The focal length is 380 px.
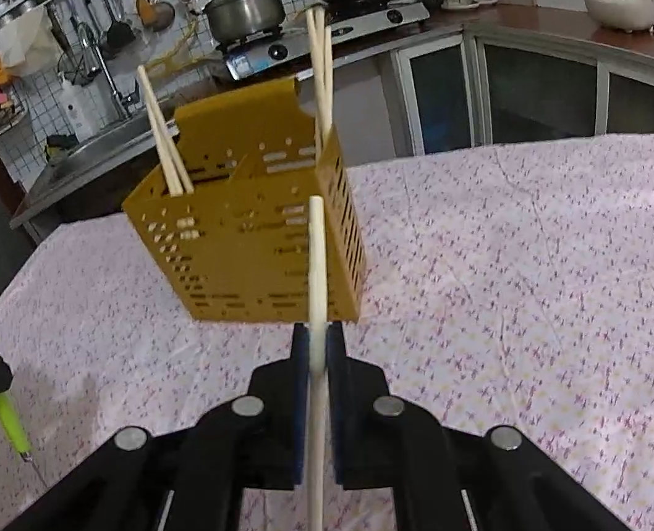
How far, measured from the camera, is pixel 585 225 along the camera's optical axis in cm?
28.5

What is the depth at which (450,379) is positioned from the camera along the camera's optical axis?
9.09 inches

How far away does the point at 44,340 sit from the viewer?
346 mm

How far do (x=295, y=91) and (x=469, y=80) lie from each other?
119.8cm

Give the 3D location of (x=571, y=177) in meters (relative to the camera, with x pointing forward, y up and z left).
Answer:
(0.333, 0.087, -0.258)

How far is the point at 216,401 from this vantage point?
26.0 cm

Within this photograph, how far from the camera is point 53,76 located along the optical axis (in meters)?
1.013

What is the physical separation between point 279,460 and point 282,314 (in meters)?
0.227

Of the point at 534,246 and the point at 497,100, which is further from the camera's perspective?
the point at 497,100

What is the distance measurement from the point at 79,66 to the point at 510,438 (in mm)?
1529

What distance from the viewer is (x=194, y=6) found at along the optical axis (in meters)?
1.075

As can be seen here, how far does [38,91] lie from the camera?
1.014 metres

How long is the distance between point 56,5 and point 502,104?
5.438 feet

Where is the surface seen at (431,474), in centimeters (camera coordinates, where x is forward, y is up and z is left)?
(6.0, -3.9, -1.9)

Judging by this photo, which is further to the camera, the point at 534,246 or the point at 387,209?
the point at 387,209

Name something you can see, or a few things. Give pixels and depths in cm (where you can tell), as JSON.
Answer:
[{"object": "yellow slotted utensil holder", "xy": [251, 234], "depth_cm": 24.5}, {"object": "pale chopstick", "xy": [317, 248], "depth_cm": 13.3}, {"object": "fork", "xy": [4, 409]}]

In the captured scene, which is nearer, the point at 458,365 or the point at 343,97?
the point at 458,365

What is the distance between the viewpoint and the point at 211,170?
30.0cm
